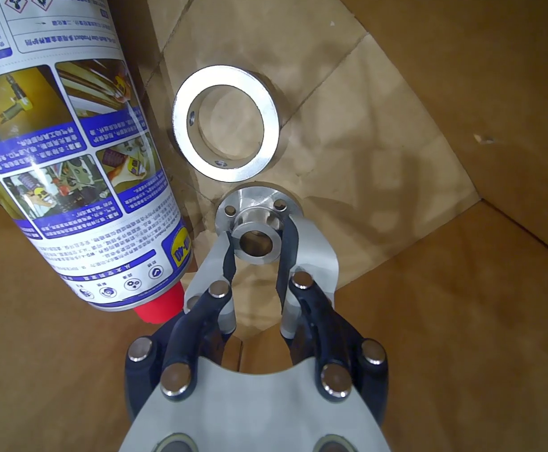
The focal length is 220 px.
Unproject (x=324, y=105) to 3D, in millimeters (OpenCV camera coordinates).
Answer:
(25, -60, 107)

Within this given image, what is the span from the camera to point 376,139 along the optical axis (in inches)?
4.51

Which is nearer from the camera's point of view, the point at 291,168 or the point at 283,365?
the point at 291,168

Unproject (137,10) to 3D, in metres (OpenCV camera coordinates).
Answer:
(-0.063, -0.099, 0.087)

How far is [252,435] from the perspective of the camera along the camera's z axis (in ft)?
0.16

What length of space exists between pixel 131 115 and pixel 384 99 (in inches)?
4.62

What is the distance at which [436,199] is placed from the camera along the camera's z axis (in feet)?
0.43

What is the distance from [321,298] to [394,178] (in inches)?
3.49

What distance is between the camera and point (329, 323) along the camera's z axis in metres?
0.07

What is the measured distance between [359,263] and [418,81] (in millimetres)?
114

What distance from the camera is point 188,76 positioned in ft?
0.34

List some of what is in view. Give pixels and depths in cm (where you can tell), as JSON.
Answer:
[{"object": "small flanged metal hub", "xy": [257, 235], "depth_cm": 12.9}, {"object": "flat metal ring", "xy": [227, 122]}, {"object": "can", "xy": [73, 164], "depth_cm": 7.1}]

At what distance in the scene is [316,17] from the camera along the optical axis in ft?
0.29

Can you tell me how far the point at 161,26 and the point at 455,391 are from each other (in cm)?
21.4

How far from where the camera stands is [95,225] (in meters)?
0.08

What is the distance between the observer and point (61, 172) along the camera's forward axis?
0.07m

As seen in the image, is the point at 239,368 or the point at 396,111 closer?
the point at 396,111
